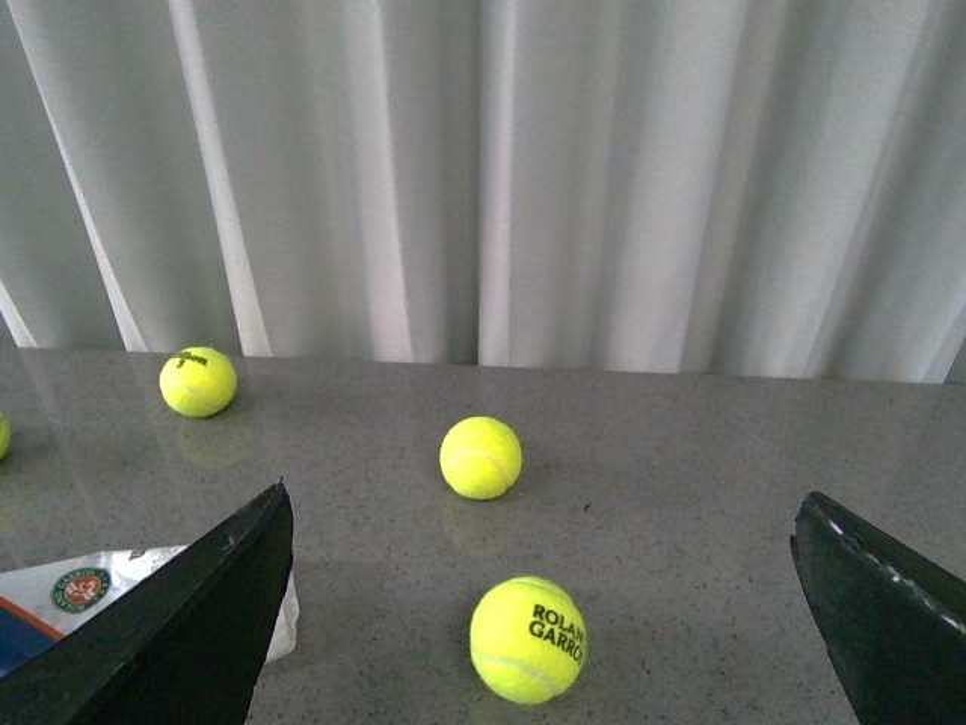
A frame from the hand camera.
How far forward is the ball @ (529, 633), measured from the fingertips along where the gripper points? -> 0.132 meters
How far above or below the gripper's pointing line is the ball @ (529, 633) in the wrist camera image? -> Down 0.215 meters
